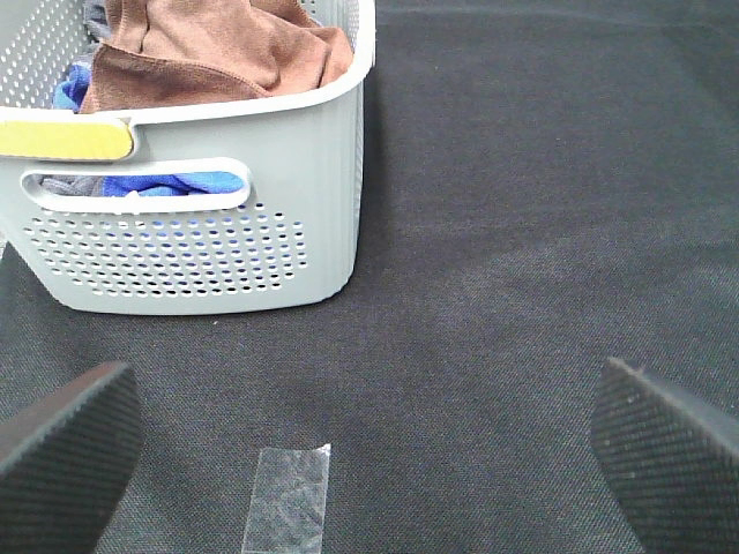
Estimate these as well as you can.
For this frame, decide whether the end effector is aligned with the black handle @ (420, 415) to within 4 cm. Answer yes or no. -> I don't see the black handle anywhere in the frame.
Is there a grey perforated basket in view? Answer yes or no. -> Yes.
